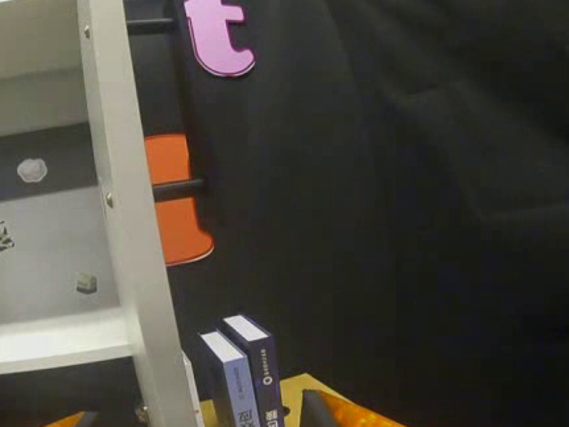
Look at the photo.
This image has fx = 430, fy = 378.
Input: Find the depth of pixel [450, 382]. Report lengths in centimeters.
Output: About 92.3 cm.
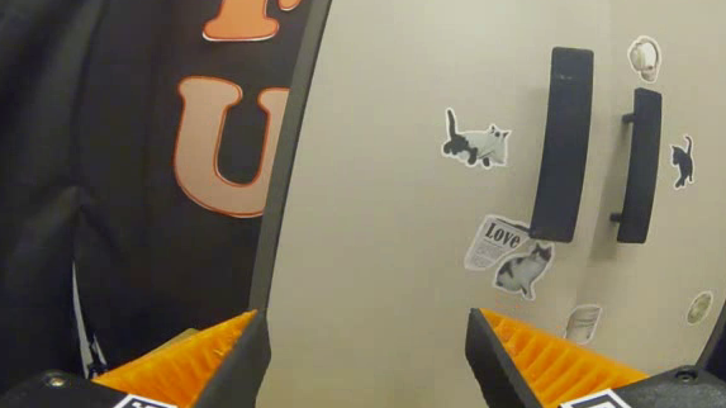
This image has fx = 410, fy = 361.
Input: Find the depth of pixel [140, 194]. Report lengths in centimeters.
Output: About 90.1 cm.
